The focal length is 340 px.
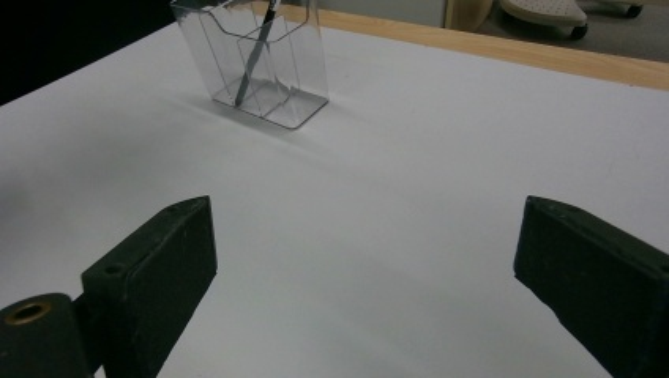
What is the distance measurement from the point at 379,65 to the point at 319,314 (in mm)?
291

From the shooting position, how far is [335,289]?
211 mm

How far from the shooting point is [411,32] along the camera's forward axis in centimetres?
47.6

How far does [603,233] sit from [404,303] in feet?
0.467

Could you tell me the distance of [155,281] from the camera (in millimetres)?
67

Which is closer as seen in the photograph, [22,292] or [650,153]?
[22,292]

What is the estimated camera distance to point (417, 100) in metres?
0.335

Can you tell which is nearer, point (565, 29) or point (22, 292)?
point (22, 292)

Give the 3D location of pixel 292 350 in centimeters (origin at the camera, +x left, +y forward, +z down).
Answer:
(2.3, 18.9, 9.0)

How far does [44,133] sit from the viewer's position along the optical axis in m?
0.371

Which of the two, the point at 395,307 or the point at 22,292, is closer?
the point at 395,307

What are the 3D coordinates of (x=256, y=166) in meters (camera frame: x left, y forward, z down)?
(0.067, 0.296, -0.019)

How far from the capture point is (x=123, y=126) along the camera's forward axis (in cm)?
36.2

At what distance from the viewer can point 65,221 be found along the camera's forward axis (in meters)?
0.277

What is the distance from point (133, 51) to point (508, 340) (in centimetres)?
57.2

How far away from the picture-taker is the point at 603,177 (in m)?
0.245

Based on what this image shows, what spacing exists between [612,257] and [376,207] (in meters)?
0.186

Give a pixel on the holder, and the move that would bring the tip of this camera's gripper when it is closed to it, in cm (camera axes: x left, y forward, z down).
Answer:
(292, 87), offset (4.4, 18.6, -9.5)
